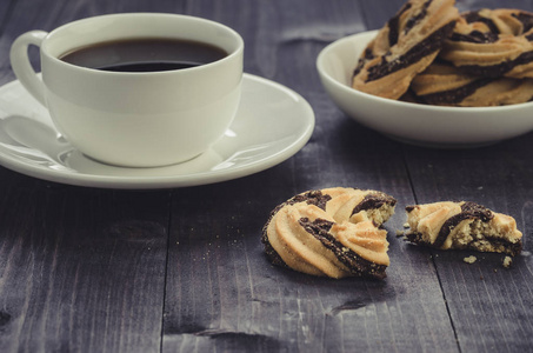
Input: distance pixel x=473, y=219 and the cup handle at x=25, y=62
(in centimeters)
Output: 23.2
Input: distance camera the broken cookie piece
(in centimeters)
Output: 49.4
Input: Which is further off, the swirl cookie at x=331, y=233 or pixel x=442, y=53?
Output: pixel x=442, y=53
